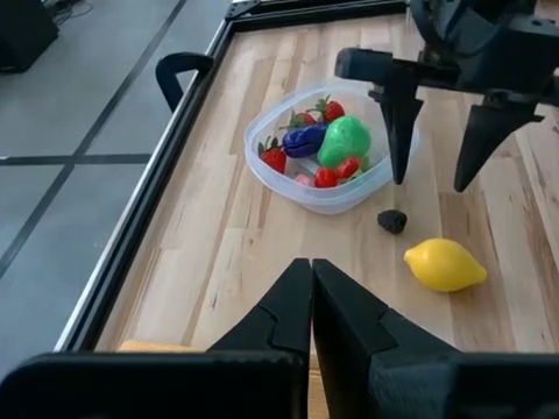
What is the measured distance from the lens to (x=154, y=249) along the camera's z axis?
1.396 feet

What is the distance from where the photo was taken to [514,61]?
24.4 centimetres

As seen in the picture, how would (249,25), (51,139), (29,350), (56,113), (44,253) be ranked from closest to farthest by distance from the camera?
(249,25) → (29,350) → (44,253) → (51,139) → (56,113)

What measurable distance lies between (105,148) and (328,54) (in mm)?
1986

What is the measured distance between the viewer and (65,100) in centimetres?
275.1

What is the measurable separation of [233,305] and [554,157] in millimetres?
369

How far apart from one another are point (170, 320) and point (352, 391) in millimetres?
328

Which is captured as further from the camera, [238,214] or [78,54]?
[78,54]

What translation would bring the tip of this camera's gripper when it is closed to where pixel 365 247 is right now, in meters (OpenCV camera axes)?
(0.074, 0.017, 0.264)

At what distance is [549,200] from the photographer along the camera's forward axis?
364mm

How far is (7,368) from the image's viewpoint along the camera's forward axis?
1.434 metres

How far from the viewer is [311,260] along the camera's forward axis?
1.232 feet

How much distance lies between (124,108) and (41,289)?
4.338 ft

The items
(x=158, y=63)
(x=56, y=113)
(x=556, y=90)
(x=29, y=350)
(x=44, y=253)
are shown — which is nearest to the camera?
(x=556, y=90)

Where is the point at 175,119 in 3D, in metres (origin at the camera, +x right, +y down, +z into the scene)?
(-0.155, -0.134, 0.562)

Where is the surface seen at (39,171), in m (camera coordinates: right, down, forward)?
(-1.435, -0.226, 2.246)

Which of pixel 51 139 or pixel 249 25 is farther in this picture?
pixel 51 139

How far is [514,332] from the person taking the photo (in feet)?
0.969

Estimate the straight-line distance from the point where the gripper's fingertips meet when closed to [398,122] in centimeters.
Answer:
23.3

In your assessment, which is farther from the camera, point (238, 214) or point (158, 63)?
point (158, 63)

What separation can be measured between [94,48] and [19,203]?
1783mm

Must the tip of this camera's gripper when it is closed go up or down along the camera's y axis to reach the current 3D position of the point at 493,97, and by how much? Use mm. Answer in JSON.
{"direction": "up", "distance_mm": 103}

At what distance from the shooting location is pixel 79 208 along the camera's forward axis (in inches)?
76.75

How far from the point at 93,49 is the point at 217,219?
3469 mm

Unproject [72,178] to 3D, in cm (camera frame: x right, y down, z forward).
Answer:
(-116.9, -17.5, 213.2)

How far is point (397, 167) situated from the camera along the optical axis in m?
0.334

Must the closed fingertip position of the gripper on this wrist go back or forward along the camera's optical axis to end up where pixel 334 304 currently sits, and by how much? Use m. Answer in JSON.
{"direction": "back", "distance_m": 0.032}
